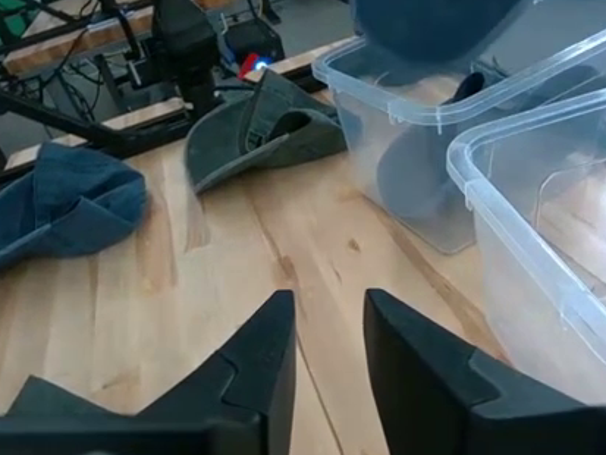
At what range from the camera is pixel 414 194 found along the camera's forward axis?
411 mm

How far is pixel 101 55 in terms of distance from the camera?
167.0 cm

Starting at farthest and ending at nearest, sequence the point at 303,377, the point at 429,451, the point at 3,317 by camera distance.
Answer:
the point at 3,317 > the point at 303,377 > the point at 429,451

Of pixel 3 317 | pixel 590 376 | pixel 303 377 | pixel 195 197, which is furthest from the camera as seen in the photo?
pixel 195 197

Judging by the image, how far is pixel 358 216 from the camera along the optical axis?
0.49 m

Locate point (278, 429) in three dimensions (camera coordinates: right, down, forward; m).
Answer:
(-0.004, 0.030, 0.071)

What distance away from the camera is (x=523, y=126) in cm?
28.9

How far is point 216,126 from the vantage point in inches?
25.63

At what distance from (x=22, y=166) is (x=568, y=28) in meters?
0.76

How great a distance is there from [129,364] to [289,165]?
0.981ft

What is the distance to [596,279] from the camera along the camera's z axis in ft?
1.21

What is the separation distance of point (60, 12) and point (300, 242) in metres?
1.57

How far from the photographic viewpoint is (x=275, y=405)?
0.07 metres

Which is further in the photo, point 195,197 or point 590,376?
point 195,197

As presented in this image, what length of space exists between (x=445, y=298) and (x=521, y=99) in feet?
0.53

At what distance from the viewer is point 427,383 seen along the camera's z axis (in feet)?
0.23

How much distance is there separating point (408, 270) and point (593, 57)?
0.21 meters

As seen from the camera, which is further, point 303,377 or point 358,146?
point 358,146

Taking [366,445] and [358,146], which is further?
[358,146]

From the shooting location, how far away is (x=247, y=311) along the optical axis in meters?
0.42

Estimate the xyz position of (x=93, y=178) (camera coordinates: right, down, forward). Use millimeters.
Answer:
(-267, -62, 599)

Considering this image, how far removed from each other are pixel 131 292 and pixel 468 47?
0.38 meters

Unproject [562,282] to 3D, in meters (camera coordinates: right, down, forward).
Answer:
(0.103, 0.022, 0.190)
